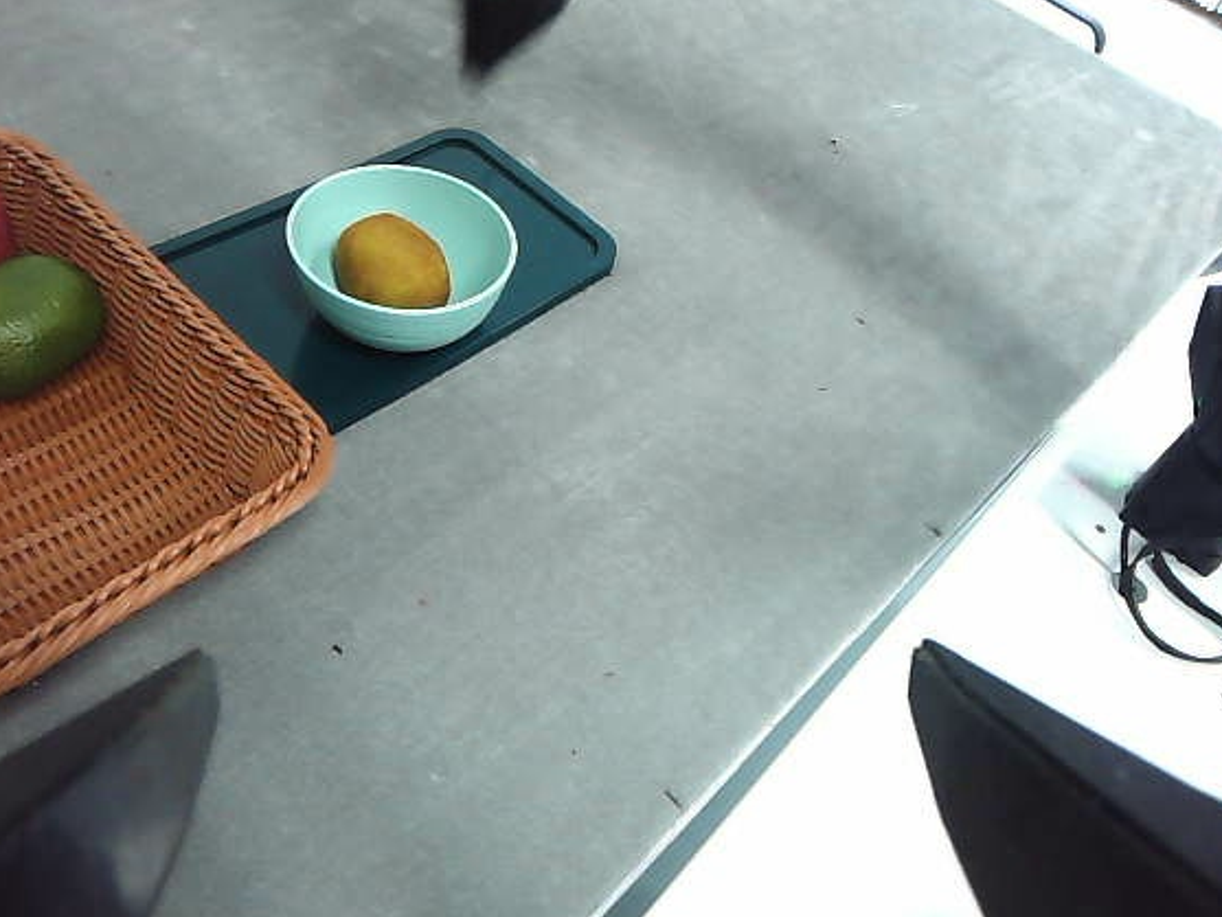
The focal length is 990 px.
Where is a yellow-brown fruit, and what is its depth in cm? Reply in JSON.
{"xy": [389, 257], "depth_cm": 52.9}
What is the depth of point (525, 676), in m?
0.446
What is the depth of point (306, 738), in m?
0.412
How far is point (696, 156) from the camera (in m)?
0.727
